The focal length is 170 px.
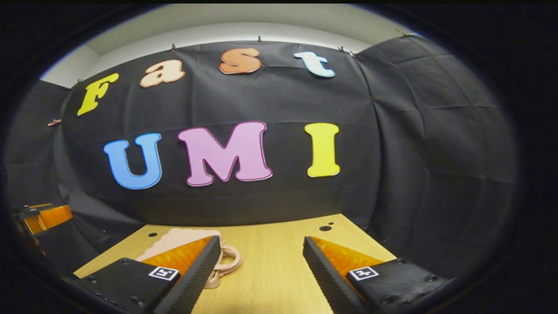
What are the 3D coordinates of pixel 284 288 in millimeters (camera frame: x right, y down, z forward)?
(31, 381, 293)

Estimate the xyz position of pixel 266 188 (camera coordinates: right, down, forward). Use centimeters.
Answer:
(-5.3, 14.9, 68.5)

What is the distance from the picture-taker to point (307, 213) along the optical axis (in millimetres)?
751

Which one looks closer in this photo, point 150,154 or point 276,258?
point 276,258

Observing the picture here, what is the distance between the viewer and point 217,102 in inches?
23.69

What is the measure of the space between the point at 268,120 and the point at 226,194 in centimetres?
39.2

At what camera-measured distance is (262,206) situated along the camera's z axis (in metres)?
0.698

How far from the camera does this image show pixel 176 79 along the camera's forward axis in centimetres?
55.0

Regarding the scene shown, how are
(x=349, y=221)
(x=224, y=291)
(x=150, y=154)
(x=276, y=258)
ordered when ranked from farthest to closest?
(x=349, y=221) → (x=150, y=154) → (x=276, y=258) → (x=224, y=291)

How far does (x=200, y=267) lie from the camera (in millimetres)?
72

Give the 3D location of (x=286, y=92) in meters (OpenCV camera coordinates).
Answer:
(0.043, -0.319, 0.656)

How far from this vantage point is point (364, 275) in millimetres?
55

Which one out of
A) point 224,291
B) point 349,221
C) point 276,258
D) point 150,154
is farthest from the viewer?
point 349,221

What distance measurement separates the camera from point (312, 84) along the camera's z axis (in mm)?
674

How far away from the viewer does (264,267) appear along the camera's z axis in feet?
1.306

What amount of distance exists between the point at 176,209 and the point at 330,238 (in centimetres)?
70.2

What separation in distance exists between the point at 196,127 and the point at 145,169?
32.8 centimetres

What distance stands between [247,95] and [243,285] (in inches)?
29.66

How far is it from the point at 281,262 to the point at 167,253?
0.474 meters

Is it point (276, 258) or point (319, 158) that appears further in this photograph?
point (319, 158)

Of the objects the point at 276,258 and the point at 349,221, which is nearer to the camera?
the point at 276,258

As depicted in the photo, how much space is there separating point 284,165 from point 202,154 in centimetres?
33.6

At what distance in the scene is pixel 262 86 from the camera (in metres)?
0.633
